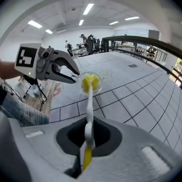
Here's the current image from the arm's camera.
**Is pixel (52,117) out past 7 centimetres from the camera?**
Yes

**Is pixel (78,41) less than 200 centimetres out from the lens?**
No

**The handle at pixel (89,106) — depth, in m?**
Approx. 0.099 metres

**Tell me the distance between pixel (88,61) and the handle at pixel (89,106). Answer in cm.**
Approx. 47.9 centimetres

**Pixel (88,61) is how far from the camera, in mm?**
Approx. 466 millimetres

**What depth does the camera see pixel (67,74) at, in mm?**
Approx. 359 millimetres

